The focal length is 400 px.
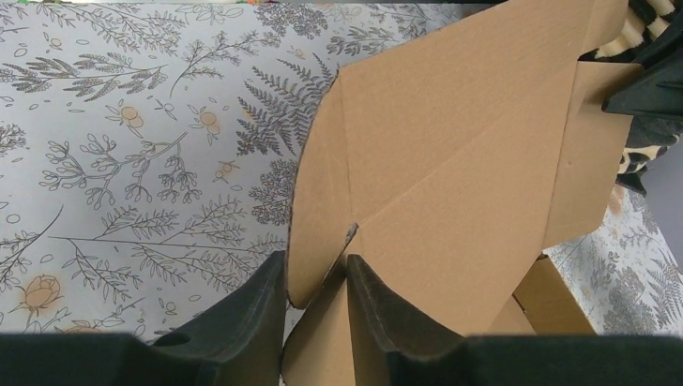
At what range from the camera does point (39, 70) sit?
0.27 m

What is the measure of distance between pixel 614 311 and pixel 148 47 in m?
0.63

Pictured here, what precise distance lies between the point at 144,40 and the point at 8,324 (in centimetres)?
22.0

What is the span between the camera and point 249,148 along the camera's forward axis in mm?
331

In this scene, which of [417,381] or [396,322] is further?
[396,322]

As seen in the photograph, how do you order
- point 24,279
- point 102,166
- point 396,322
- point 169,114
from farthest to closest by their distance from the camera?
point 169,114 > point 102,166 > point 24,279 > point 396,322

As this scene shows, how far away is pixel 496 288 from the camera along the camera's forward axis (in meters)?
0.32

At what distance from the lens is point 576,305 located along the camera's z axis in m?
0.40

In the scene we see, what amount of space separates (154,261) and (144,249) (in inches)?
0.40

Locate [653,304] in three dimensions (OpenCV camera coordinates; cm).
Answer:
(46.3, 16.7, 60.6)

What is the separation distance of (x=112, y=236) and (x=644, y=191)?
0.81 m

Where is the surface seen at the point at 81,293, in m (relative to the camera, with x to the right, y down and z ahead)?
(-0.160, 0.062, 0.236)

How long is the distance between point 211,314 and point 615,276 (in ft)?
2.13

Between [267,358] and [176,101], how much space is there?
0.27 meters

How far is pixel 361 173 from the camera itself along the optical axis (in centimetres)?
15.4

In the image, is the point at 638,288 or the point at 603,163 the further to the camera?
the point at 638,288

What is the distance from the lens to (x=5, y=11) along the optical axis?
266mm

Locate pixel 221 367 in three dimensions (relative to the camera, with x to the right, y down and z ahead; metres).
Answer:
(-0.015, 0.022, 0.050)

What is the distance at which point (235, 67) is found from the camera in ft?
1.15

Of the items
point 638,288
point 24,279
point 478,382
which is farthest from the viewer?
point 638,288

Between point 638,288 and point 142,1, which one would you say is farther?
point 638,288

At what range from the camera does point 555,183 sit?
14.44 inches

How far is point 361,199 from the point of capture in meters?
0.16
